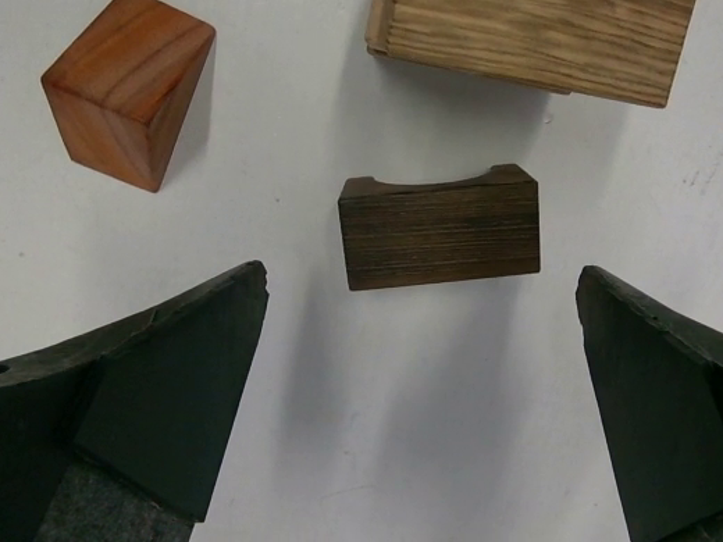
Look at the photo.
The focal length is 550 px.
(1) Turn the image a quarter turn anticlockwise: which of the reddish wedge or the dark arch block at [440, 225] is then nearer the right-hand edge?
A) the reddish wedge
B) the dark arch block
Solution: B
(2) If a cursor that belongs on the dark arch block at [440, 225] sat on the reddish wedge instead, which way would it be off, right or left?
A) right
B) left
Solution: B
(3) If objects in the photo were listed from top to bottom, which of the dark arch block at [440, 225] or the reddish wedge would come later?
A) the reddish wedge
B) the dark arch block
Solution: B
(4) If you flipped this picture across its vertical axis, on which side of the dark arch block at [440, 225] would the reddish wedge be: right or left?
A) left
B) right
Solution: B
